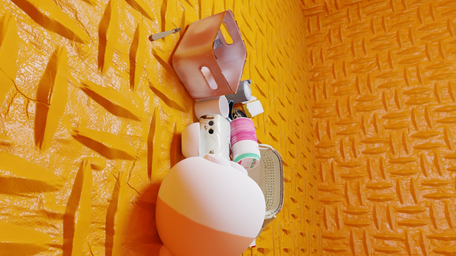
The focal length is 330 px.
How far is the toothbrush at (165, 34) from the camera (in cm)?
95.2
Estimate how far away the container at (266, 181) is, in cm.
116.2
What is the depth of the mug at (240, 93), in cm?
128.0
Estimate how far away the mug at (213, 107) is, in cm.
108.9
